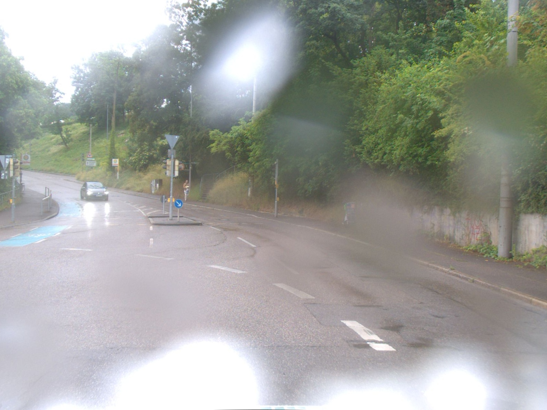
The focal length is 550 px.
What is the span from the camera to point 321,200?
32.2m

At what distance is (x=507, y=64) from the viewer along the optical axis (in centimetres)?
1319

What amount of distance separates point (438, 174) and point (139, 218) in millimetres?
17529

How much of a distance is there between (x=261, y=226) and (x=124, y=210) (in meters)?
13.0

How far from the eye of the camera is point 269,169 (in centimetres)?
3813

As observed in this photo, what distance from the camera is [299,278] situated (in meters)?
11.2

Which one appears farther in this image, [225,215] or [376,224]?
[225,215]

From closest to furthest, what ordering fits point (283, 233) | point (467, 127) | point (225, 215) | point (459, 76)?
point (467, 127) < point (459, 76) < point (283, 233) < point (225, 215)

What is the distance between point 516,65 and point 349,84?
11.7 m

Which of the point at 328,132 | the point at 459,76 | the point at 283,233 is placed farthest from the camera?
the point at 328,132

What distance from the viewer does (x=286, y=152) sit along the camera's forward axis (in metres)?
32.9

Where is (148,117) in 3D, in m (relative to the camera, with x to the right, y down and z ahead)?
(-11.84, -7.91, 51.82)

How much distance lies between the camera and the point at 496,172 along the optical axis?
15414mm

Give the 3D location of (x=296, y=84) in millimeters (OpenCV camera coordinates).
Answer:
(1306, -6449, 31098)

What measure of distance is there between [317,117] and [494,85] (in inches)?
429

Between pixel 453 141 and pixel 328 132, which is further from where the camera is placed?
pixel 328 132

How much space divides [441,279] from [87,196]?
127ft

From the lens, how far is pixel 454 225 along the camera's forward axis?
712 inches

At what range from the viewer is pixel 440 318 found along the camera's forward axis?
7823 mm

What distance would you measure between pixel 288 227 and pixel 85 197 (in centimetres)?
2445

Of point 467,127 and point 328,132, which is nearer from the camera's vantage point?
point 467,127

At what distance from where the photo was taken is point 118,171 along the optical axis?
7503 centimetres

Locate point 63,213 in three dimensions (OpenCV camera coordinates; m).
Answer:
(-12.72, 0.51, 33.11)
